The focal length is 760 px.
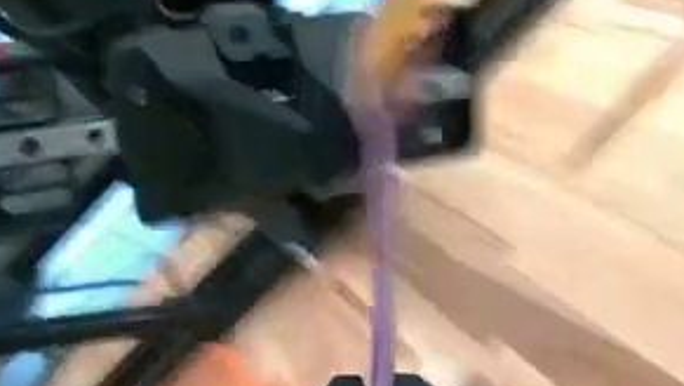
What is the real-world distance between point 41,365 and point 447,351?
19.38 inches

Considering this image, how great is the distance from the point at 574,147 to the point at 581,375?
0.19m

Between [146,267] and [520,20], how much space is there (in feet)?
1.46

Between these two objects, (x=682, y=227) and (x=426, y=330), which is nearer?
(x=682, y=227)

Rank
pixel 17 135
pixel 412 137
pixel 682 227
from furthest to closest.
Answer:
pixel 682 227 > pixel 412 137 > pixel 17 135

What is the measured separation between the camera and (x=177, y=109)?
22.6 cm

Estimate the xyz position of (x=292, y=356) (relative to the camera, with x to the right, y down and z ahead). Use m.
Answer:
(-0.039, 0.129, 0.593)

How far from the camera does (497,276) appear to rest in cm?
52.6

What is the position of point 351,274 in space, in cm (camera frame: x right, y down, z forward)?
(0.7, 6.6, 61.5)

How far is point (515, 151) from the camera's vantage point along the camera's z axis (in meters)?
0.60

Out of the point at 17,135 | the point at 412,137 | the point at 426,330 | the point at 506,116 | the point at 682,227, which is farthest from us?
the point at 506,116

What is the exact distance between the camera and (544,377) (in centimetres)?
45.2

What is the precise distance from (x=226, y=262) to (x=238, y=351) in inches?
3.74

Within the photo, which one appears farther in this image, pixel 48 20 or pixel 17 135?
pixel 48 20

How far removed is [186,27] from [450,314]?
31.8 centimetres

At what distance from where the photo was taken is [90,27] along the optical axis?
0.30 metres

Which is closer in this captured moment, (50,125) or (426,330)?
(50,125)

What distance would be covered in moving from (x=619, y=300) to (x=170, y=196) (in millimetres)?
319

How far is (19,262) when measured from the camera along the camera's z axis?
92.8 cm

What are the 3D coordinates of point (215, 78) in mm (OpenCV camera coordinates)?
(-36, -32, 222)

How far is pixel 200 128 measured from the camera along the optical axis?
0.22 m

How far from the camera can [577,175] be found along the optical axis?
0.54 metres

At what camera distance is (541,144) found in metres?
0.59
